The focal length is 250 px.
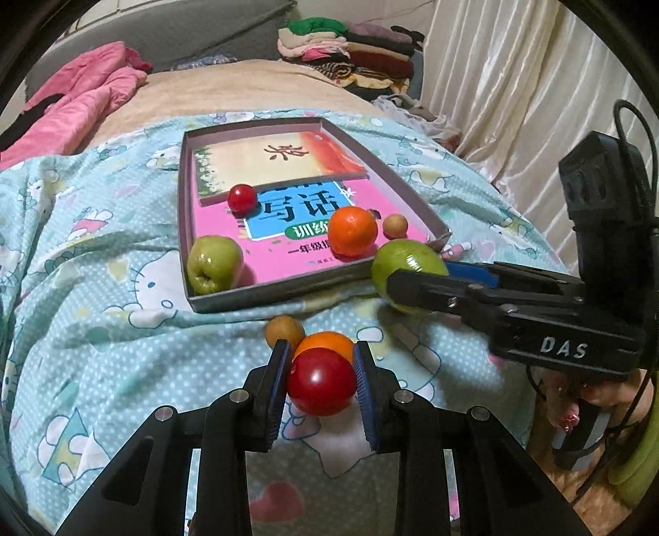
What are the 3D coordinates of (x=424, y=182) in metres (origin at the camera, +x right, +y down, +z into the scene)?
(0.140, -0.141, 0.320)

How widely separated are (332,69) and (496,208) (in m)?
1.43

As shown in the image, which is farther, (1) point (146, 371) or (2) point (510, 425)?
(2) point (510, 425)

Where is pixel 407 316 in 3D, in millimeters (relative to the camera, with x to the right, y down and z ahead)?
(69, 28, 203)

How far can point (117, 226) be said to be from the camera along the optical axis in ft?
0.57

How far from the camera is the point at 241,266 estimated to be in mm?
163

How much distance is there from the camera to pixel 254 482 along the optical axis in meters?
0.11

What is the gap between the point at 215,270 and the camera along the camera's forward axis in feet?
0.48

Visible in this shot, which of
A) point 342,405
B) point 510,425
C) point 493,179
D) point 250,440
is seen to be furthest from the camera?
point 493,179

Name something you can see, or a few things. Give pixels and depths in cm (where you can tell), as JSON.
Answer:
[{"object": "red tomato", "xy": [321, 382], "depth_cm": 9.5}, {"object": "green fruit", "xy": [406, 264], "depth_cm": 14.4}, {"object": "light blue cartoon-print blanket", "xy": [103, 330]}, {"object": "small brown fruit", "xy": [396, 226], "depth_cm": 22.5}, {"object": "green apple", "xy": [214, 264], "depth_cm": 14.6}, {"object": "small tomato", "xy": [242, 198], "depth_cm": 21.7}]

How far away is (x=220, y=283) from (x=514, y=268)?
0.653 feet

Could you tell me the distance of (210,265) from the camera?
0.473ft

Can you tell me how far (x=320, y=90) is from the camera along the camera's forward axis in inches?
25.39

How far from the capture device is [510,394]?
0.17 m

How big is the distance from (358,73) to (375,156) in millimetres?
1490

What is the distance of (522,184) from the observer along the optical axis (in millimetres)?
1041

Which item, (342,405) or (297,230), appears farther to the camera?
(297,230)
